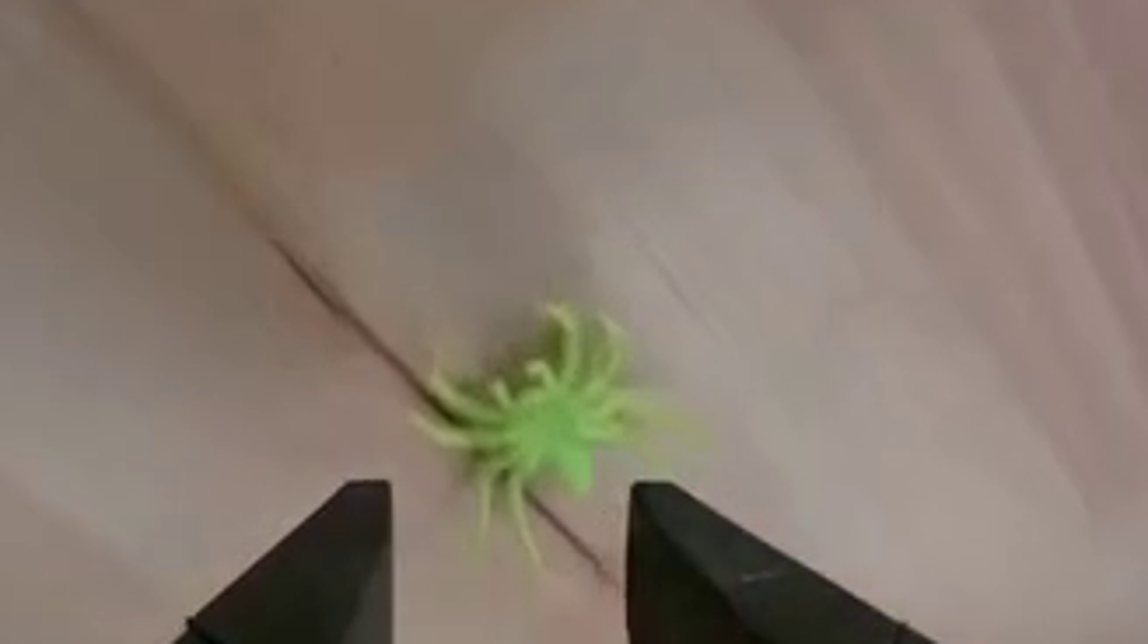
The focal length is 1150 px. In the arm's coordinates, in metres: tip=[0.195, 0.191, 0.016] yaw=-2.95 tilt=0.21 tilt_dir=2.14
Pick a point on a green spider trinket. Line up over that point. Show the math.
Green spider trinket: at (537, 418)
Spot straight below the gripper: (505, 416)
Error right in the picture ≈ 0.003 m
Error up in the picture ≈ -0.001 m
Picture right, in the arm's axes = (cos(yaw), sin(yaw)) = (cos(-2.95), sin(-2.95)) = (-0.982, -0.190)
Picture up, in the arm's axes = (-sin(yaw), cos(yaw)) = (0.190, -0.982)
Move = error right × picture right + error up × picture up = 0.003 × (-0.982, -0.190) + (-0.001) × (0.190, -0.982) = (-0.003, 0.000) m
Target = tip + move = (0.195, 0.191) + (-0.003, 0.000) = (0.192, 0.191) m
Distance to move = √((-0.003)² + 0.000²) = 0.003 m
Lined up before the move (within 0.02 m)? 0.003 < 0.02, so yes
